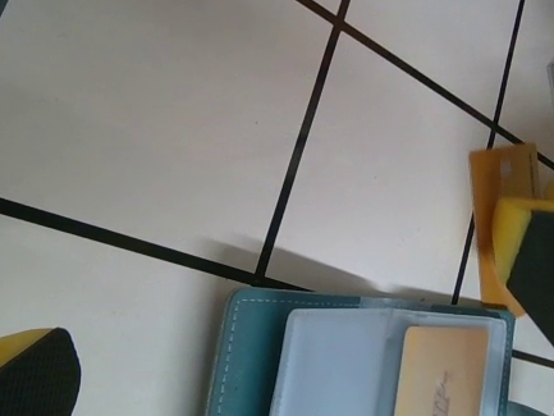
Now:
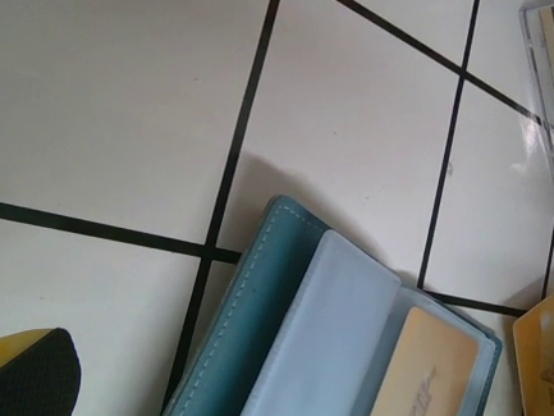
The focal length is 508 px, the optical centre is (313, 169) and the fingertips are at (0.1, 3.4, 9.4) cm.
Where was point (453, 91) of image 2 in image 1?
[484, 142]
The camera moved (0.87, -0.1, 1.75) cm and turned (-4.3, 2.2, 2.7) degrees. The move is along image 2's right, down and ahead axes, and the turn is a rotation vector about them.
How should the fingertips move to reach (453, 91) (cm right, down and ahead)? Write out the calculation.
In image 1: (484, 142)
Lens distortion: small
Corrected for the turn = (484, 142) rotated by (4.3, -2.2, -2.7) degrees = (461, 97)
Shift in x = 461 - 453 = 8 px, too small to triangulate
Estimated depth ≈ 22.5 cm
Right of the camera = (x - centre x) * depth / focal length = (453 - 313) * 22.5 / 508 = 6.2 cm
Down from the camera = (y - centre y) * depth / focal length = (91 - 169) * 22.5 / 508 = -3.5 cm
From the fingertips = (right, down, depth) - fingertips = (6.2, -3.5, 22.5) - (0.1, 3.4, 9.4) = (6.1, -6.9, 13.1) cm
Between the fingers? no
